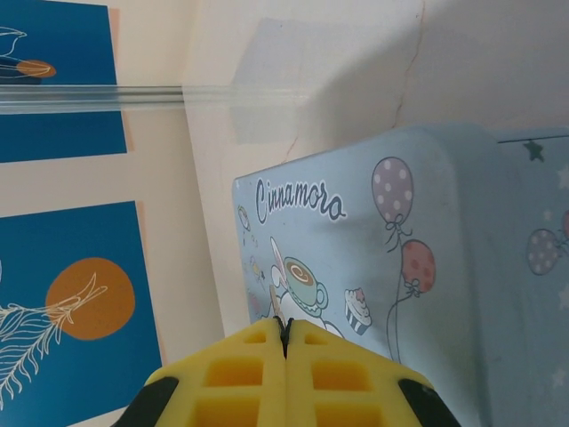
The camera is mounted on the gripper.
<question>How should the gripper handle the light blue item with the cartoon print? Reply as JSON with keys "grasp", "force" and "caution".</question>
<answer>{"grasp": "pinch it across its narrowest side if it fits between the fingers", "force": "light to moderate, increase only if it slips", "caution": "avoid scraping the printed face"}</answer>
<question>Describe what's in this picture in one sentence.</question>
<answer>Yellow gripper fingers point at a light blue item printed with a cup, a cupcake and balloons, on a pale surface, with blue and orange botanical prints on the left.</answer>
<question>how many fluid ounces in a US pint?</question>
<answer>A US pint is 16 US fluid ounces.</answer>
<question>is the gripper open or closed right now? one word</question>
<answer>Closed</answer>
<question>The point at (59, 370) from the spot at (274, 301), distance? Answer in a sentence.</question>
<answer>From the point at (59, 370) to the spot at (274, 301) it is 68.7 centimeters.</answer>
